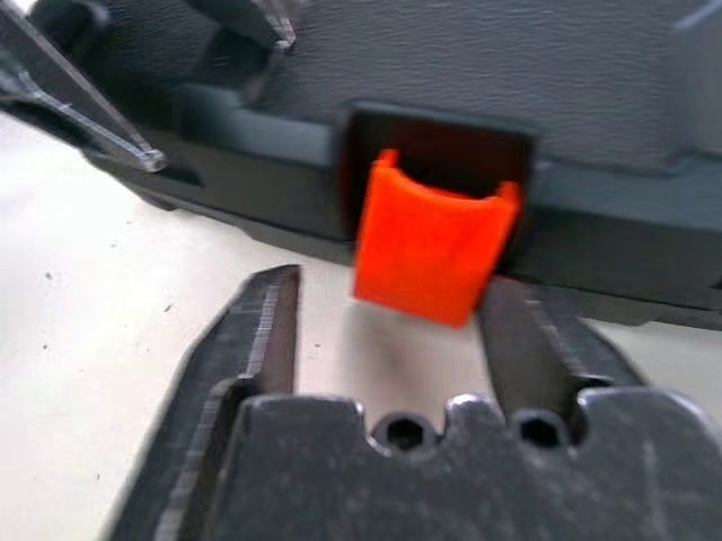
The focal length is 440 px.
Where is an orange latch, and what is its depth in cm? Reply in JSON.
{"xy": [430, 248], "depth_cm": 9.1}
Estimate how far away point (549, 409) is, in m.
0.076
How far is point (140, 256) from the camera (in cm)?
14.3
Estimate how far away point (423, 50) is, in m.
0.094
